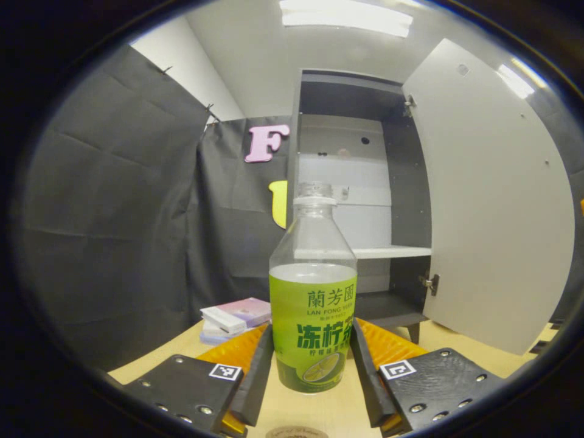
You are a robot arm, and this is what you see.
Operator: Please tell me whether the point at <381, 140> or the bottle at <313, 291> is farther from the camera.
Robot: The point at <381, 140>
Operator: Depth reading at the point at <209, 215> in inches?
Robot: Roughly 39.9 inches
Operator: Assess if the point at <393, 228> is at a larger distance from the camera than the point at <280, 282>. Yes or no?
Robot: Yes
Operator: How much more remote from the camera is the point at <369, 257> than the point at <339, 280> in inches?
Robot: Roughly 11.4 inches
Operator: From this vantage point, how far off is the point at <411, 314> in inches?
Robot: Roughly 15.1 inches
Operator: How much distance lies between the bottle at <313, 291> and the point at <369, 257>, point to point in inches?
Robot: Roughly 13.2 inches
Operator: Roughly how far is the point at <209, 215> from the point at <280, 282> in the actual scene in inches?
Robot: Roughly 40.0 inches
